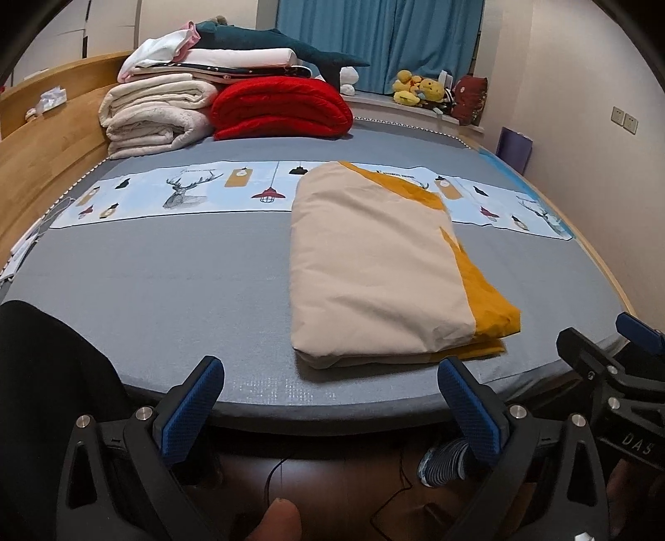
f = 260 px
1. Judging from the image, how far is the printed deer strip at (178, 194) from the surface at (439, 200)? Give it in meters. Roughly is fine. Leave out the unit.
0.61
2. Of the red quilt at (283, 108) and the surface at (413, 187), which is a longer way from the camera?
red quilt at (283, 108)
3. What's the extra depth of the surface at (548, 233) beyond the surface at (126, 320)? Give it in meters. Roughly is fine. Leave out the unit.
0.33
